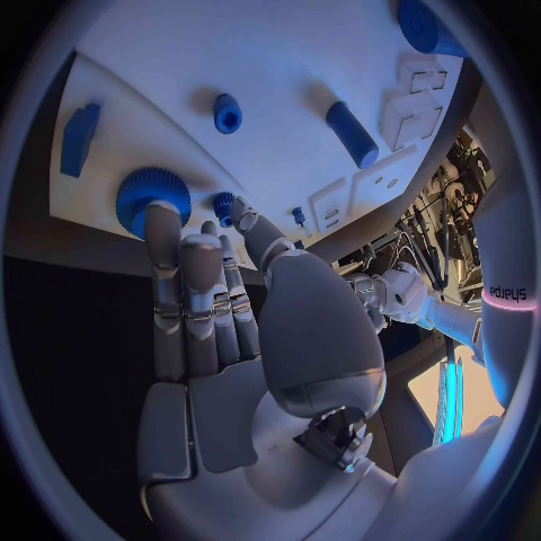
Q: How far back is point column 355, row 233 relative to point column 272, row 184, as seen by the camera?
[A] 0.127 m [B] 0.259 m [C] 0.181 m [D] 0.369 m
A: B
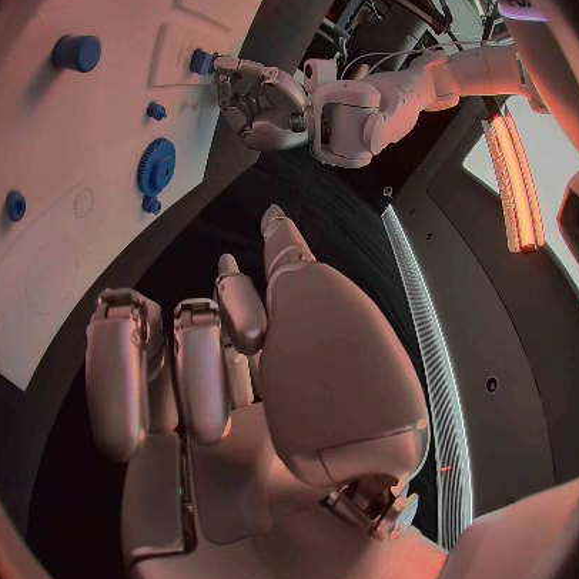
Q: How far back is point column 332, row 181 relative to point column 455, row 320, as seen by the camera?
[A] 1.098 m [B] 2.389 m
A: A
